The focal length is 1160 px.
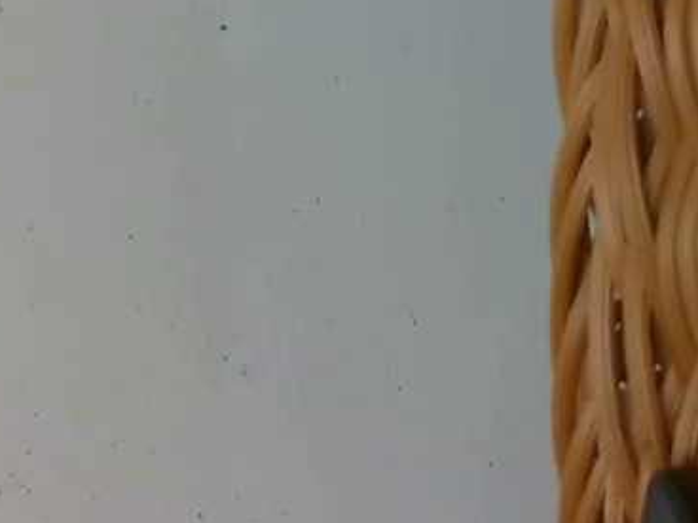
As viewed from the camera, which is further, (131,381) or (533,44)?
(533,44)

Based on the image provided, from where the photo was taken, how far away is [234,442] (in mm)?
279

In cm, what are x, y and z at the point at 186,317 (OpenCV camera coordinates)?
(-3.8, 1.3, 27.4)

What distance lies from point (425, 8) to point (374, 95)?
2.8 centimetres

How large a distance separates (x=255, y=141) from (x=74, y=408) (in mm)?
75

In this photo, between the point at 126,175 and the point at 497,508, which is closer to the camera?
the point at 126,175

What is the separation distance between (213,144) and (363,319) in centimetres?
5.8

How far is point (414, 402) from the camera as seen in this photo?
298 millimetres

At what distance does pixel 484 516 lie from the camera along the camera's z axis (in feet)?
1.00

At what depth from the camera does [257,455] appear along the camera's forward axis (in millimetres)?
281

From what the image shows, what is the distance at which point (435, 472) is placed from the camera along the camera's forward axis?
300mm

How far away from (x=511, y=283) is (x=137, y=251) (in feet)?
0.33

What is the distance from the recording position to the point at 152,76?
0.27m

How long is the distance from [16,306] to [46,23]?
64 mm

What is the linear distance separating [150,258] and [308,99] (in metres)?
0.06

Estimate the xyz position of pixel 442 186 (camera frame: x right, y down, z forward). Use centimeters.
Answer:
(2.4, -1.9, 30.1)

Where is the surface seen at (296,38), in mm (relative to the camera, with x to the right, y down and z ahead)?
(-13, -55, 285)

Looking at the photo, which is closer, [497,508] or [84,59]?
[84,59]

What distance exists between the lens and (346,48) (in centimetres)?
29.0

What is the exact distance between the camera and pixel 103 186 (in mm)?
266

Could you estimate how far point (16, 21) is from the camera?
25.9 cm
